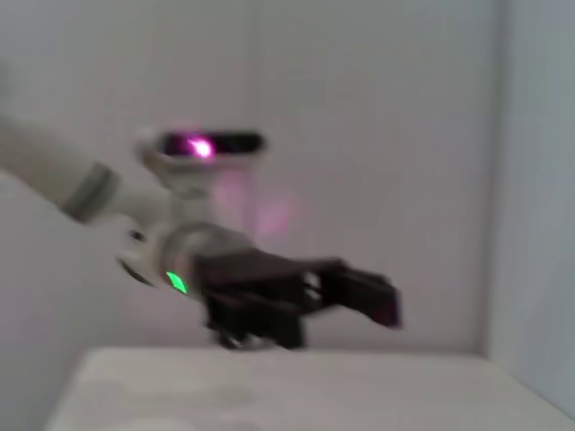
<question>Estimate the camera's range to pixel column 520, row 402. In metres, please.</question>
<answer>0.653 metres</answer>
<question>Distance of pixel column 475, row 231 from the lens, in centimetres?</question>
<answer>78.5 centimetres</answer>
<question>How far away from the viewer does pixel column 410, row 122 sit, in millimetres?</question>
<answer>750 millimetres</answer>
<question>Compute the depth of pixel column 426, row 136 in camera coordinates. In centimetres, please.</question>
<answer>75.6 centimetres</answer>
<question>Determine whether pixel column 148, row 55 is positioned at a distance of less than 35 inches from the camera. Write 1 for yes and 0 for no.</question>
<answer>1</answer>
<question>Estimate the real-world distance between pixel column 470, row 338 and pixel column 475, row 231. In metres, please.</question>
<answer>0.159 metres</answer>
